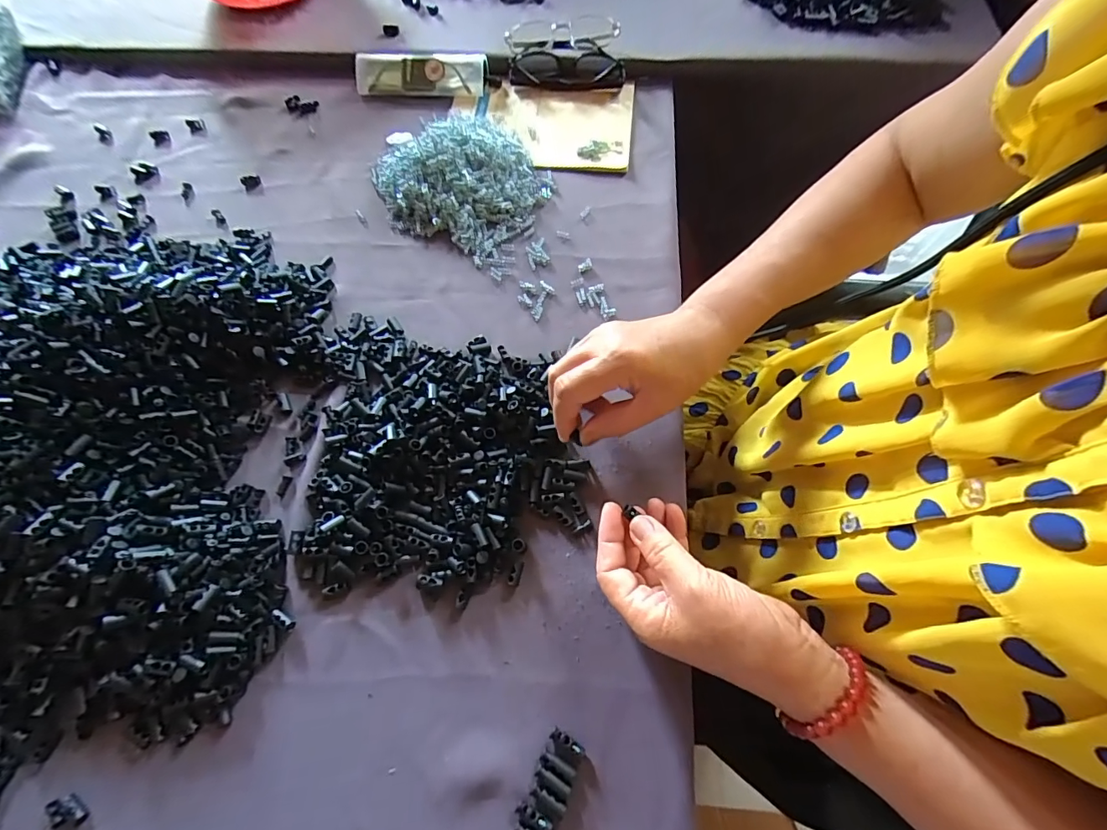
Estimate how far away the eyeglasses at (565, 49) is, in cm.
54.7
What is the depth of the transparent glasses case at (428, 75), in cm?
55.0
